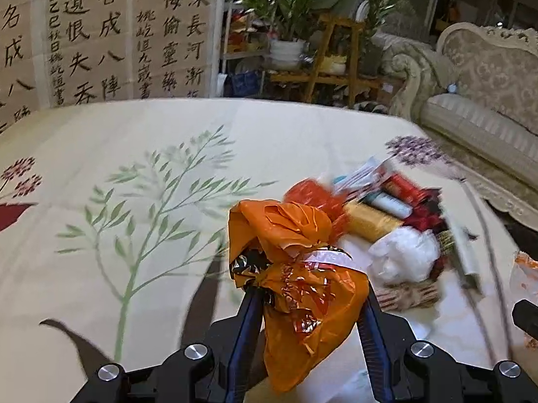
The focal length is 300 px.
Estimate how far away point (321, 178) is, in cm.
31.1
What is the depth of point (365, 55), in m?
1.231
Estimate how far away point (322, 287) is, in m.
0.110
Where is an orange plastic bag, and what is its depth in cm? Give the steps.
Position in the image: (278, 240)
Edges: (272, 201), (328, 354)
Apparent size = √((328 − 272)² + (354 − 201)²) = 163 px
Actual size ≈ 6.6 cm
Distance = focal length × actual size / apparent size = 300 × 6.6 / 163 = 12.1 cm
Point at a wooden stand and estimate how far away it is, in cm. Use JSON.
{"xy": [313, 79], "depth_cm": 118.5}
